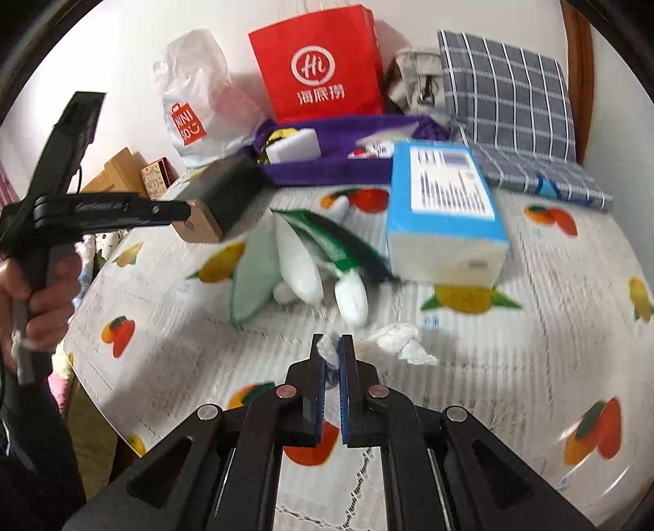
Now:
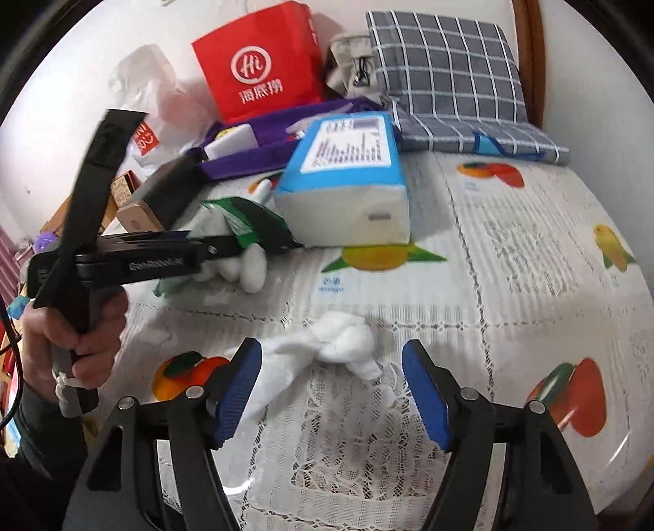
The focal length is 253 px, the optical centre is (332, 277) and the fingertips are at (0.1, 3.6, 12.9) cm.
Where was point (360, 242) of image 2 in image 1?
[451, 282]
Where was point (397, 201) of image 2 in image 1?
[498, 253]
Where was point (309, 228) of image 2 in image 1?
[411, 265]
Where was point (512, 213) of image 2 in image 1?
[569, 263]
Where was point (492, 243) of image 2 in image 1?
[555, 293]
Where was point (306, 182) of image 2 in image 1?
[419, 223]
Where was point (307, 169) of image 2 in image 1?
[418, 208]
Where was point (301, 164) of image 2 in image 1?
[409, 200]
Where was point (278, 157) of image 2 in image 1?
[350, 172]
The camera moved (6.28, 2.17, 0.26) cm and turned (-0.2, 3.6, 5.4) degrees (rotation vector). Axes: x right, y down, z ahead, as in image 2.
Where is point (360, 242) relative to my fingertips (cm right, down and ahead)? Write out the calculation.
Same point in image 1: (451, 282)
Lens distortion: too large to triangulate
Estimated depth: about 18.7 cm
Right of the camera = (x - centre x) * depth / focal length = (360 - 332) * 18.7 / 253 = 2.1 cm
Down from the camera = (y - centre y) * depth / focal length = (242 - 277) * 18.7 / 253 = -2.6 cm
From the fingertips = (right, down, depth) - fingertips = (2.1, -2.6, 18.7) - (0.1, 3.6, 12.9) = (2.0, -6.2, 5.8) cm
Would the fingertips close on that exact spot? no
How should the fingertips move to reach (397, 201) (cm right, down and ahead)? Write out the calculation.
Same point in image 1: (498, 253)
Lens distortion: too large to triangulate
Estimated depth: about 15.2 cm
Right of the camera: about 4.2 cm
Down from the camera: about -4.9 cm
From the fingertips = (right, down, depth) - fingertips = (4.2, -4.9, 15.2) - (0.1, 3.6, 12.9) = (4.1, -8.5, 2.3) cm
Would the fingertips close on that exact spot? no
